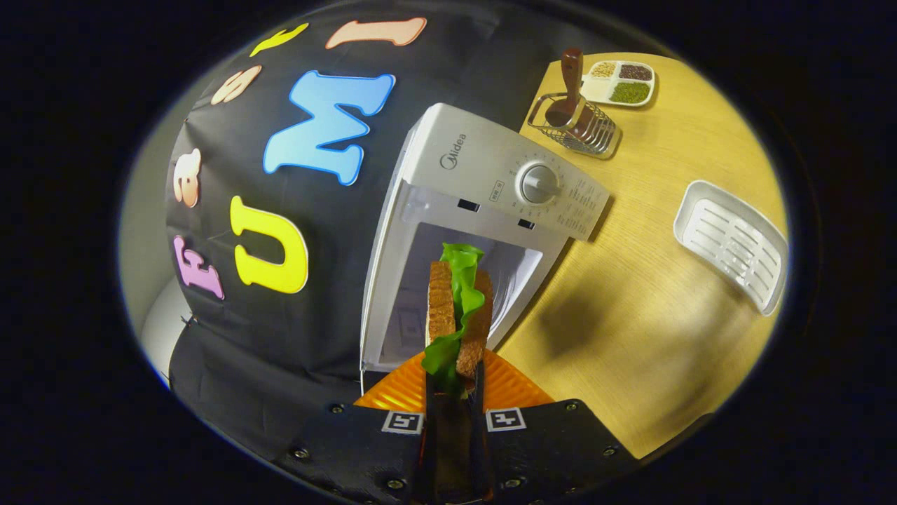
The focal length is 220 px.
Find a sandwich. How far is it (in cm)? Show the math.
Pixel: (459, 290)
Opposite edges: (426, 317), (490, 323)
Apparent size = √((490 - 426)² + (323 - 317)²) = 64 px
Real size ≈ 3.7 cm
Distance = focal length · real size / apparent size = 220 · 3.7 / 64 = 12.7 cm
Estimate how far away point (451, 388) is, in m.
0.102
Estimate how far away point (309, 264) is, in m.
0.552
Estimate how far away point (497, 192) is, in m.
0.188
